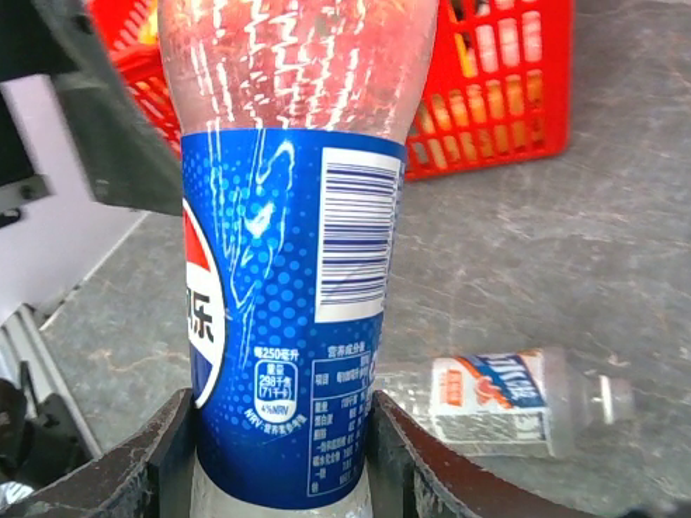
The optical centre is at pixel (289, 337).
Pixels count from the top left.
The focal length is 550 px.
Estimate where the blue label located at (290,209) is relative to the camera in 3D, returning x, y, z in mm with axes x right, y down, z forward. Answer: [0, -24, 103]
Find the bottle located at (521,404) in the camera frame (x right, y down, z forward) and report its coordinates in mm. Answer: [144, 42, 339]
